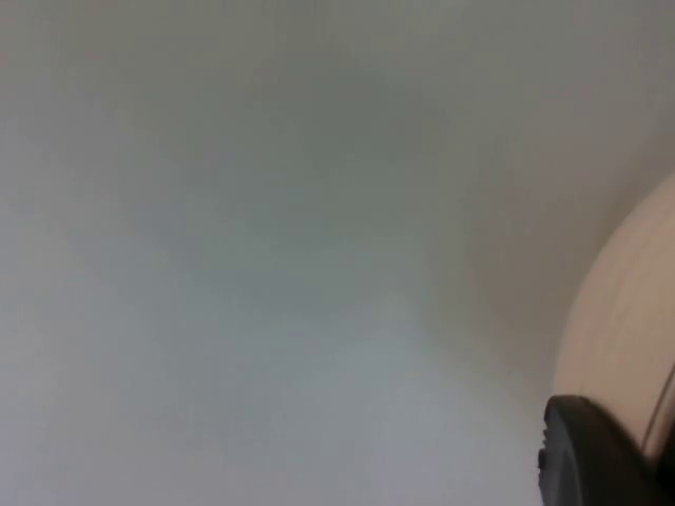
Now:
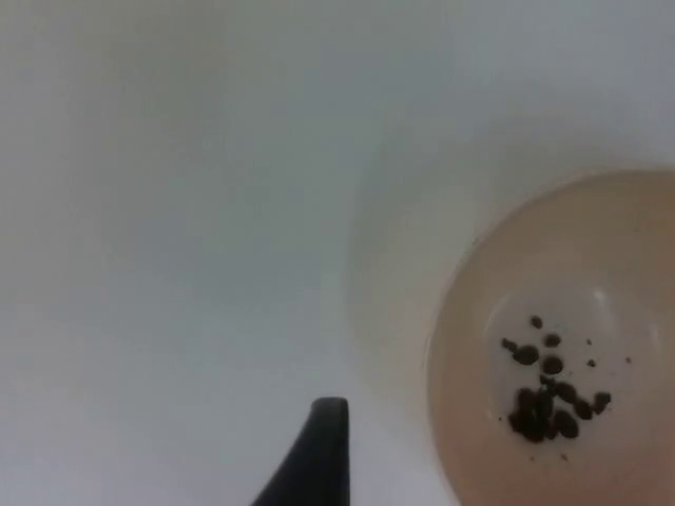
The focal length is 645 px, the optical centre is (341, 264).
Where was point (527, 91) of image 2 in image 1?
out of view
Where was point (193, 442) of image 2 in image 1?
[163, 352]
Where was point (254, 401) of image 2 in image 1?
[254, 312]
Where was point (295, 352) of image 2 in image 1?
[320, 258]
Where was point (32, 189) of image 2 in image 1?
out of view
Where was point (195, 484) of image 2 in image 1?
[159, 405]
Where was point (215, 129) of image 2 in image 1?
out of view
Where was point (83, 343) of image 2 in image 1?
[24, 192]
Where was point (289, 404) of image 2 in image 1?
[300, 324]
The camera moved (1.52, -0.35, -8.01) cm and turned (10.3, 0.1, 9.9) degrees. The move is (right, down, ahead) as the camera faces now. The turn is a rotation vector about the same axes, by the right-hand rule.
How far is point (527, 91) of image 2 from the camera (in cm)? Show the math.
Match in image 1: out of view, so can't triangulate
Estimated depth ≈ 27.3 cm
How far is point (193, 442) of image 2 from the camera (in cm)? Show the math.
Match in image 1: (163, 352)
Lens distortion: small
With the camera's turn undone = (163, 352) rotated by (-10.3, -0.1, -9.9) degrees = (182, 505)
Shift in y = 505 − 442 = 63 px
Pixels from centre = 505 − 264 = 241 px
Depth = (focal length × move down − pixels from centre × move ahead) / shift = (645 × (-0.35) − 241 × (-8.01)) / 63 = (-225.75 − (-1930.41)) / 63 = 1704.66 / 63 = 27.1 cm
